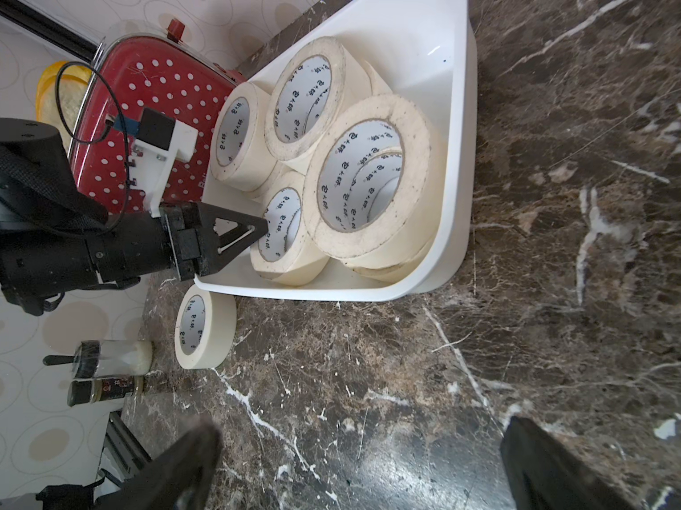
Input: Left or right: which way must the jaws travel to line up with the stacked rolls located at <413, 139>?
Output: right
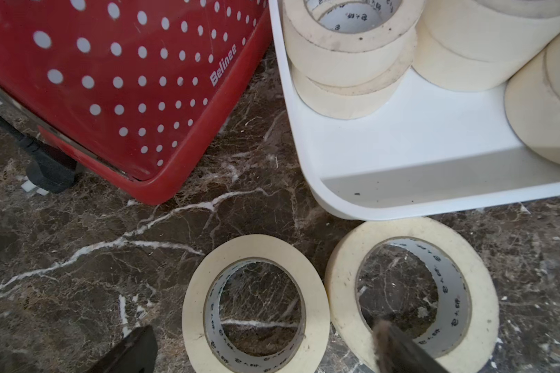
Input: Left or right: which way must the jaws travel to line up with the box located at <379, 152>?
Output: right
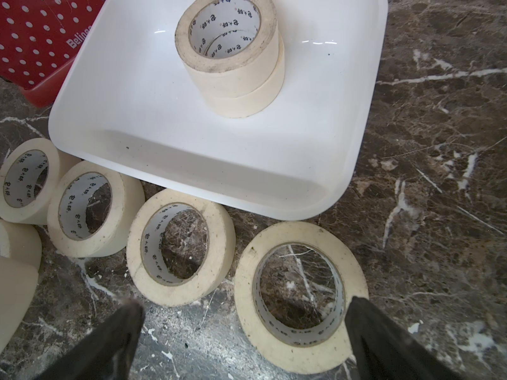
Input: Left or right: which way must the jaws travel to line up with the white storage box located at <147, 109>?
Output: left
